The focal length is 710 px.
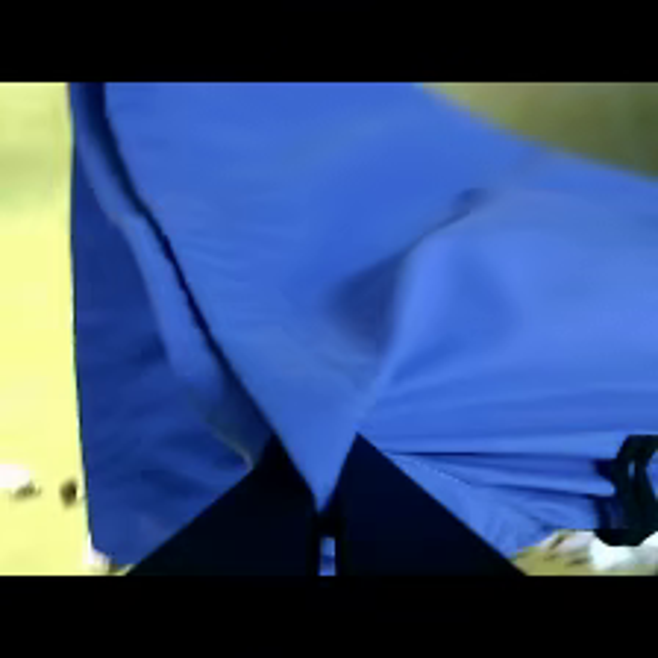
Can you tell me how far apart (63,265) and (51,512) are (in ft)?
0.348

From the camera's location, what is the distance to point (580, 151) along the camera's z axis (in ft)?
1.330

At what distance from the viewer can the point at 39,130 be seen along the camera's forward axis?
11.35 inches

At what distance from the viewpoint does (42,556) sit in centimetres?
29.9

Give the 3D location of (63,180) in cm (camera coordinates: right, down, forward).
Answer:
(-10.1, -6.6, 29.2)

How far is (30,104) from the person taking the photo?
286 mm

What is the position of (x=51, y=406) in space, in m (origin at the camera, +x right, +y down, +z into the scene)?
(-0.108, 0.028, 0.299)

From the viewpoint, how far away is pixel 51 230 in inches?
11.51

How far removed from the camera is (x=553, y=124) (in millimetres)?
396

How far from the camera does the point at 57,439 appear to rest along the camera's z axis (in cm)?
30.2

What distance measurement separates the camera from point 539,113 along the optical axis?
1.283ft

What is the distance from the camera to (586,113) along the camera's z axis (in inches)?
15.92

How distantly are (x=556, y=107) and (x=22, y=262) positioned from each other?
29.5cm

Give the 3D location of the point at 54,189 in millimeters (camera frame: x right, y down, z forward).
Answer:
(-104, -62, 291)

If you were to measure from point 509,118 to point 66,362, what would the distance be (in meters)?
0.263

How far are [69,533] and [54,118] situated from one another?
0.176 metres
